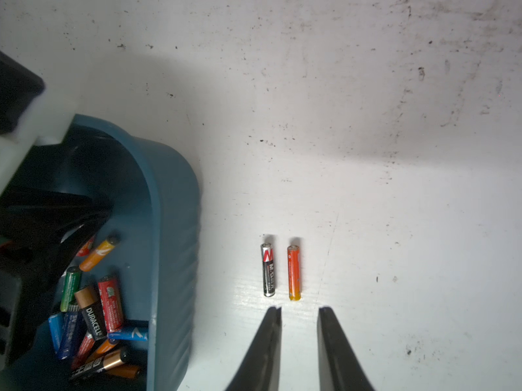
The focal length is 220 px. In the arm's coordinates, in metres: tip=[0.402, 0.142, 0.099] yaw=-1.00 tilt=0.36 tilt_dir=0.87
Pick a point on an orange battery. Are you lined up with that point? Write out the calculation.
Orange battery: pixel (292, 250)
Going straight down, the gripper lands at: (306, 245)
Gap right in the picture ≈ -0.012 m
Gap up in the picture ≈ -0.002 m
Picture right, in the arm's axes = (cos(yaw), sin(yaw)) = (cos(-1.00), sin(-1.00)) = (0.540, -0.841)
Picture up, in the arm's axes = (-sin(yaw), cos(yaw)) = (0.841, 0.540)
Move = gap right · picture right + gap up · picture up = -0.012 · (0.540, -0.841) + (-0.002) · (0.841, 0.540) = (-0.008, 0.009) m
Goal = tip + move = (0.402, 0.142) + (-0.008, 0.009) = (0.394, 0.151) m
Length of the move = √((-0.008)² + 0.009²) = 0.012 m
Lined up (within 0.02 m)? 0.012 < 0.02, so yes
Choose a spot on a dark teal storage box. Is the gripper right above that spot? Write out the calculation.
Dark teal storage box: pixel (105, 163)
Going straight down, the gripper lands at: (306, 245)
Gap right in the picture ≈ -0.183 m
Gap up in the picture ≈ 0.064 m
Picture right, in the arm's axes = (cos(yaw), sin(yaw)) = (cos(-1.00), sin(-1.00)) = (0.540, -0.841)
Picture up, in the arm's axes = (-sin(yaw), cos(yaw)) = (0.841, 0.540)
Move = gap right · picture right + gap up · picture up = -0.183 · (0.540, -0.841) + 0.064 · (0.841, 0.540) = (-0.045, 0.188) m
Goal = tip + move = (0.402, 0.142) + (-0.045, 0.188) = (0.357, 0.330) m
Length of the move = √((-0.045)² + 0.188²) = 0.193 m
Lined up (within 0.02 m)? 0.193 ≥ 0.02, so no
